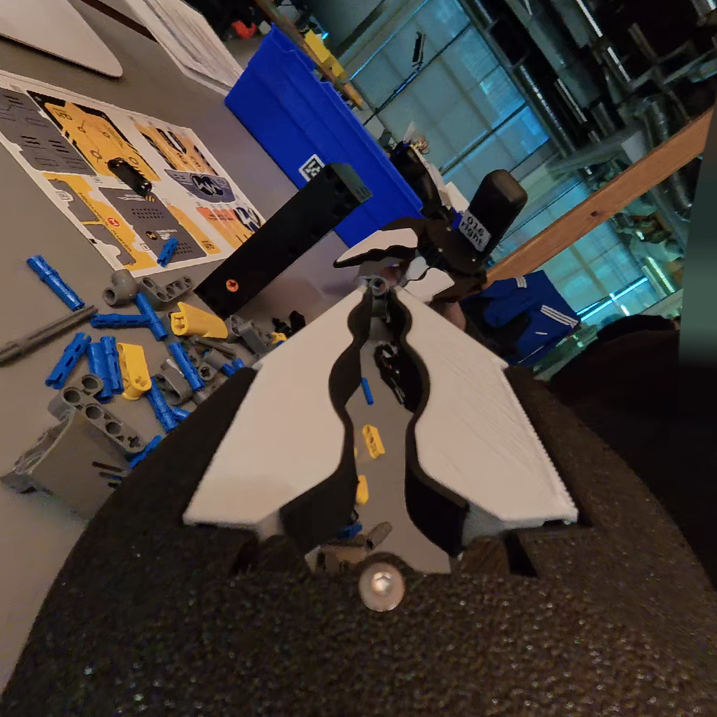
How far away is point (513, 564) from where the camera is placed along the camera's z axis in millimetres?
62

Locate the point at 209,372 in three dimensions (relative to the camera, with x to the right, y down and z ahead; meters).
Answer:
(-0.068, 0.006, 0.191)

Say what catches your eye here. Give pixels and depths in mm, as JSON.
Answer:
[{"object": "blue bin", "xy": [310, 122], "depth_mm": 462}]

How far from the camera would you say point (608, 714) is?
4.3 centimetres

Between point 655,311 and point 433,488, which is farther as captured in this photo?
point 655,311

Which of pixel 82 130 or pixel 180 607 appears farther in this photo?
pixel 82 130

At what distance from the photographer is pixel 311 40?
354.4cm

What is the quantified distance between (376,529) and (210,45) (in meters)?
0.696

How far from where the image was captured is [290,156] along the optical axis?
1.603 ft

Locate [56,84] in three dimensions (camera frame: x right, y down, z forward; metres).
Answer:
(-0.177, -0.163, 0.238)

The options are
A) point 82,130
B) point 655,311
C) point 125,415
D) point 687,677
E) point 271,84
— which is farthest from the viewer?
point 655,311

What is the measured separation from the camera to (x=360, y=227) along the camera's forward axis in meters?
0.518

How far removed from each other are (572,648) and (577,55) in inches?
228.57

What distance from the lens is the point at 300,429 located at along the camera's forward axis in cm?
8.1

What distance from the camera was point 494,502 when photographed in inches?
2.63

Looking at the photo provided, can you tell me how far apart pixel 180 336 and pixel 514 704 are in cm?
18.4

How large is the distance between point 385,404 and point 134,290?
20.9 centimetres

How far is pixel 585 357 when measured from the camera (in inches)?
15.34
